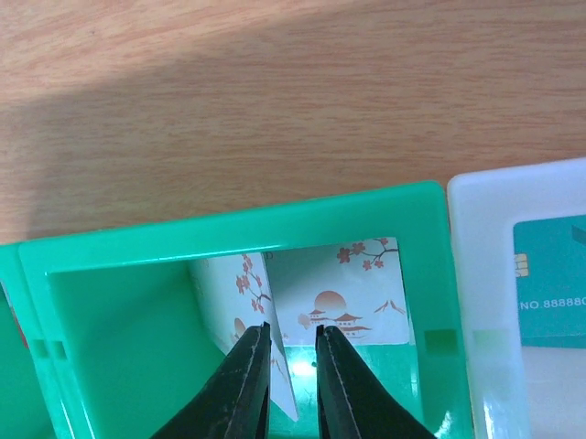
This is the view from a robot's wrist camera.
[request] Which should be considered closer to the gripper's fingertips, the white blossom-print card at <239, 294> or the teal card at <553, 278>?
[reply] white blossom-print card
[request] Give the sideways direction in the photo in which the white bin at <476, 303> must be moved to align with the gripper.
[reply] left
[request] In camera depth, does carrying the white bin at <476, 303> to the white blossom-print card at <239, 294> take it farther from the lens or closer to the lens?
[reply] farther
